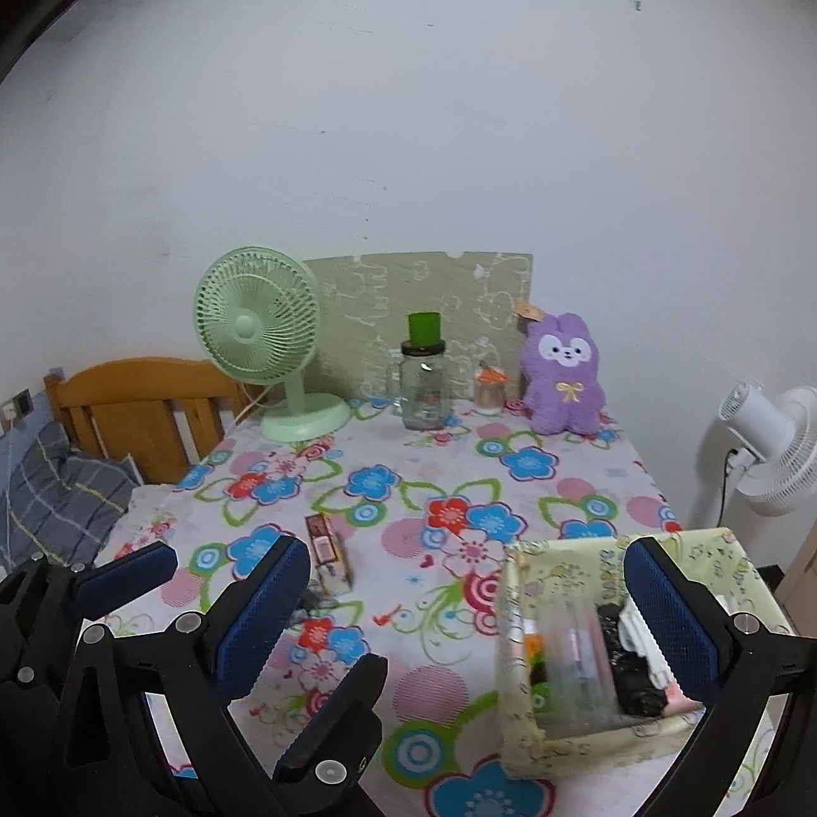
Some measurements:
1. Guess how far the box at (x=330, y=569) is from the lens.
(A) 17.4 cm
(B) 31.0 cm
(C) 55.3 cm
B
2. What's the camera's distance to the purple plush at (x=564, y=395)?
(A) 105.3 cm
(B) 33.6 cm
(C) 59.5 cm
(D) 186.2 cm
C
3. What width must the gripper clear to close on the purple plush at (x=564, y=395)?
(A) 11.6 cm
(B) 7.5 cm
A
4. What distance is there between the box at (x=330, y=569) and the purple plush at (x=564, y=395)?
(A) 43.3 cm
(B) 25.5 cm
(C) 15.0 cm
A
